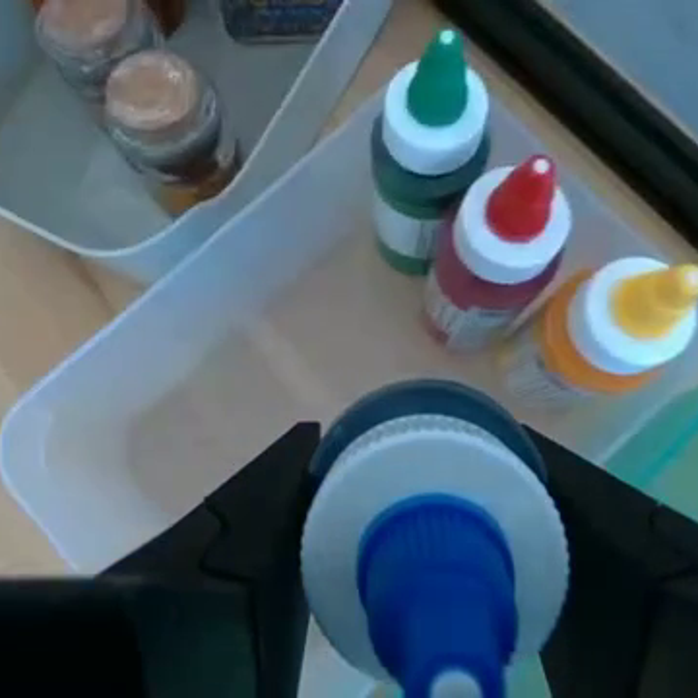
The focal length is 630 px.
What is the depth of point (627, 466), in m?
0.179
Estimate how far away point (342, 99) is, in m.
0.269
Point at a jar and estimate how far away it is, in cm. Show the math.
Position in the image: (175, 142)
Opposite edges: (122, 153), (219, 101)
Size in the image = √((219 − 122)² + (153 − 101)²) = 110 px
Actual size ≈ 3.8 cm
Distance from the camera = focal length × actual size ÷ size in the image = 630 × 3.8 ÷ 110 = 21.8 cm
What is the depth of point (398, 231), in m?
0.215
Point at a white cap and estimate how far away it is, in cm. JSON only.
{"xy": [623, 355], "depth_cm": 15.0}
